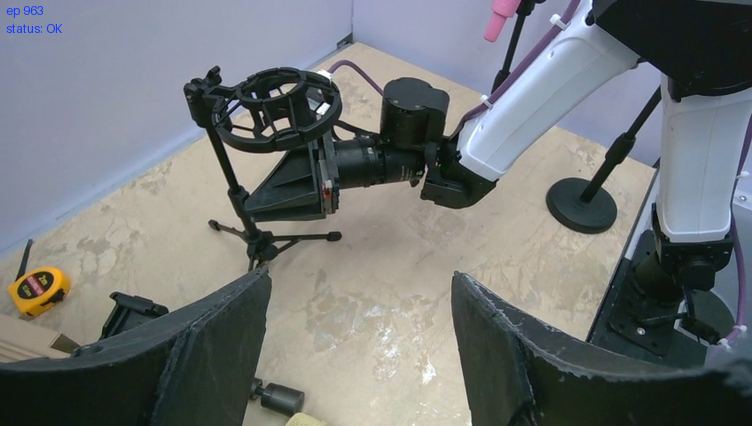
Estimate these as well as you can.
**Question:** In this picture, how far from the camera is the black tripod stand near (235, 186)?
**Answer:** ~40.3 cm

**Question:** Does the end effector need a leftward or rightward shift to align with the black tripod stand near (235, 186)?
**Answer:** left

